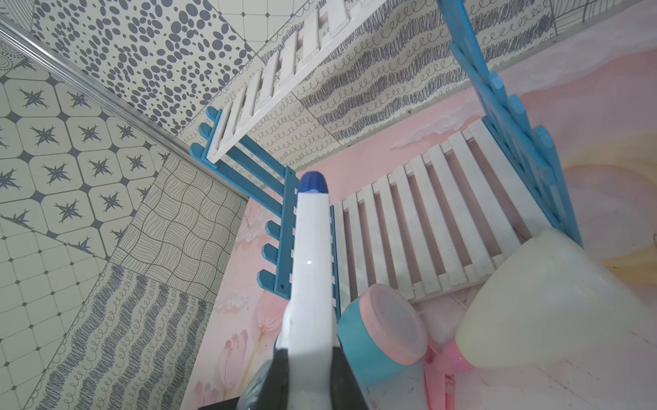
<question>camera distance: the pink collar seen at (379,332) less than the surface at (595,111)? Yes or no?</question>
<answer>yes</answer>
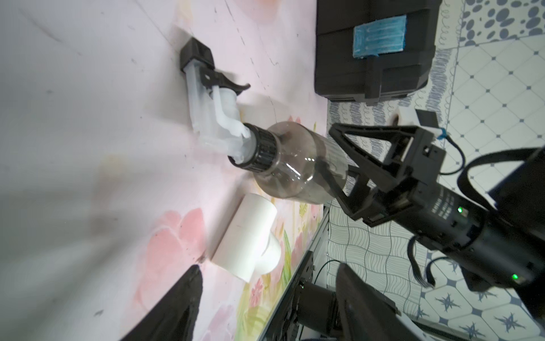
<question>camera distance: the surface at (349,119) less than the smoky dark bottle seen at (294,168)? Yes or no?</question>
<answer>no</answer>
